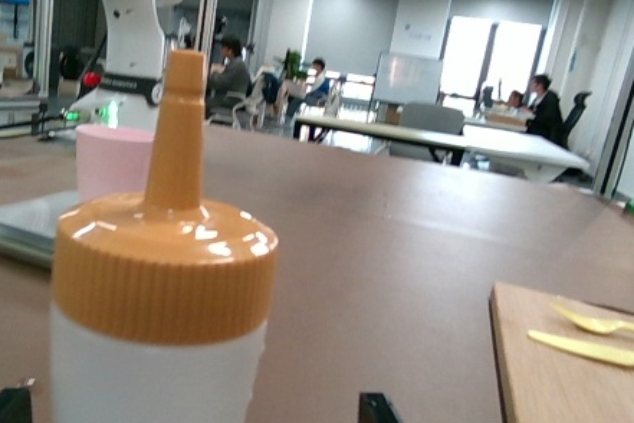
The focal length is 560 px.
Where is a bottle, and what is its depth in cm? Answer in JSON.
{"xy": [164, 269], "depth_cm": 10.9}
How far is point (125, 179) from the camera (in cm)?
50.2
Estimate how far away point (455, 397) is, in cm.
37.8
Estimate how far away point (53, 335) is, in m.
0.12
